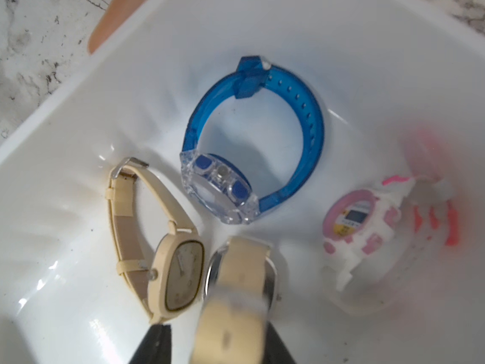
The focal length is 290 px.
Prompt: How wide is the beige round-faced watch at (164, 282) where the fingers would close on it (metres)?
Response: About 0.039 metres, judging by the image.

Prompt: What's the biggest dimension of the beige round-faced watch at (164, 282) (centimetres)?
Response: I'd put the beige round-faced watch at (164, 282) at 7.0 centimetres.

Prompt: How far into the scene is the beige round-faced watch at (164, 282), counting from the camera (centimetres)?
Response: Looks like 11.5 centimetres.

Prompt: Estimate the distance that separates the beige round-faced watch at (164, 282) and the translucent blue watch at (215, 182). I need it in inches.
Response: About 1.7 inches apart.

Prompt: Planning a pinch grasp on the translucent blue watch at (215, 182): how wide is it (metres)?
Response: 0.060 metres or so.

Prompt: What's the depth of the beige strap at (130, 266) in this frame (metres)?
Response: Approximately 0.134 metres.

